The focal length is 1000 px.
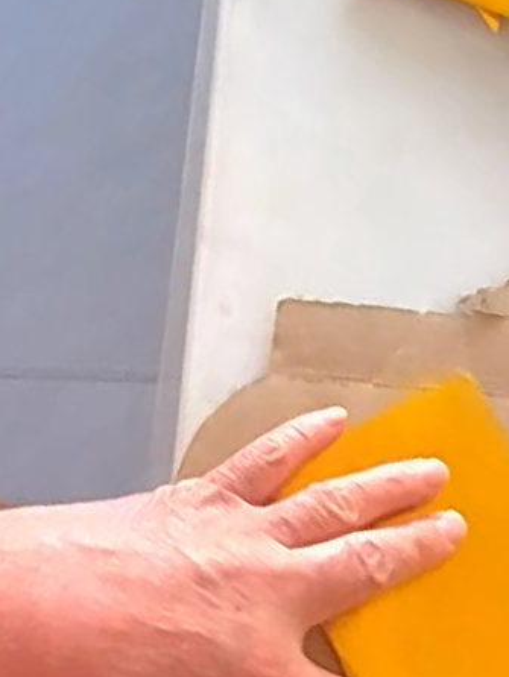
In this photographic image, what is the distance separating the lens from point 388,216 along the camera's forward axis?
0.41 m

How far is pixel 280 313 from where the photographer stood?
0.40 meters

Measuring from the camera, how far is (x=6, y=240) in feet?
3.03

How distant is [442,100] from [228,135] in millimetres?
98

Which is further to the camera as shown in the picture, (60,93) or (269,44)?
(60,93)

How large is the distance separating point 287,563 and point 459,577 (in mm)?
86

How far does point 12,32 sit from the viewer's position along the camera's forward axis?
1.03 metres

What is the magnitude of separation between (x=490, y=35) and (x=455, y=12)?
2.0 cm

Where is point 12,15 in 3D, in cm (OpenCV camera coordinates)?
(-25.3, -33.8, 103.4)

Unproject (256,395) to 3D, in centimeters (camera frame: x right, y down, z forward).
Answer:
(0.1, 2.1, 38.1)

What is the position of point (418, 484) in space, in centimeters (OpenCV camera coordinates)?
(5.8, 5.1, 35.3)

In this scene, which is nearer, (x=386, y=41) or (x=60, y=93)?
(x=386, y=41)

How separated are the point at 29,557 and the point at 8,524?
1.5 cm

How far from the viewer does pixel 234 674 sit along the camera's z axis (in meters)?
0.28

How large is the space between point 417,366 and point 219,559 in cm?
12.5

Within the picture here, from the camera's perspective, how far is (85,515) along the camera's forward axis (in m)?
0.30

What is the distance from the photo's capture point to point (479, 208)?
41.5cm

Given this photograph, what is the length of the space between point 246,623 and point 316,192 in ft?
0.63

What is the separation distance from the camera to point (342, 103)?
435 millimetres

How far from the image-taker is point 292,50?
450 millimetres
